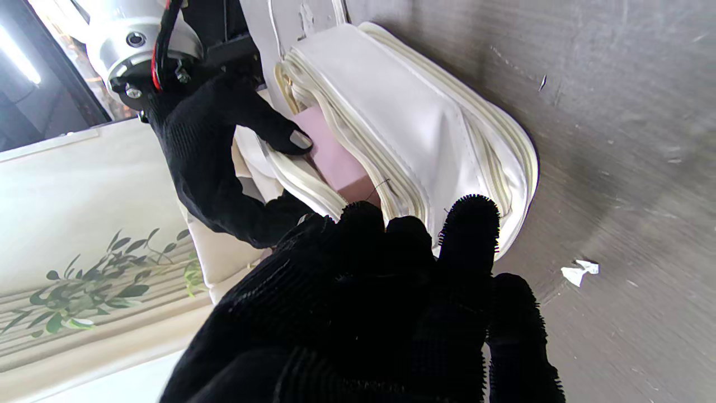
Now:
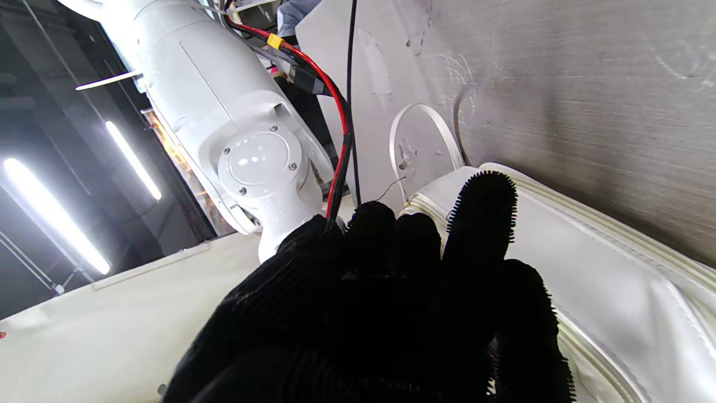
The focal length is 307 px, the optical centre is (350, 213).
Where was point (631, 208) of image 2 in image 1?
[452, 53]
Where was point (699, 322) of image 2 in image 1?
[469, 138]
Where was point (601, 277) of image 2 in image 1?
[415, 109]
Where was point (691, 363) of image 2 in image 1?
[459, 170]
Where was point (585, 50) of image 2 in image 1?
out of view
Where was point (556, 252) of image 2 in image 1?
[389, 92]
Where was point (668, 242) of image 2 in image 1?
[471, 82]
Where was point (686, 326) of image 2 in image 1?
[461, 142]
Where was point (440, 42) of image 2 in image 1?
out of view
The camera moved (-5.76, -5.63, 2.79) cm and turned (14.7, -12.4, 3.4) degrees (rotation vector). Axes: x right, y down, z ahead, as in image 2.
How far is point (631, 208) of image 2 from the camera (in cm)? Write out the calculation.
Same point in image 1: (452, 53)
Lens distortion: small
Without the rotation = (452, 53) rotated by (-14.7, 12.4, -3.4) degrees = (510, 126)
Disparity in x = 510 - 631 = -121 px
Pixels from centre = 510 - 350 = 160 px
Depth = (focal length * move right - pixels from centre * move ahead) / disparity = (307 * (-5.76) - 160 * 2.79) / (-121) = (-1768.32 - 446.4) / (-121) = -2214.72 / (-121) = 18.3 cm
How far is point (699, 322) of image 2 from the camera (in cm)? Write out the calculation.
Same point in image 1: (469, 138)
Lens distortion: too large to triangulate
Depth ~ 14.1 cm
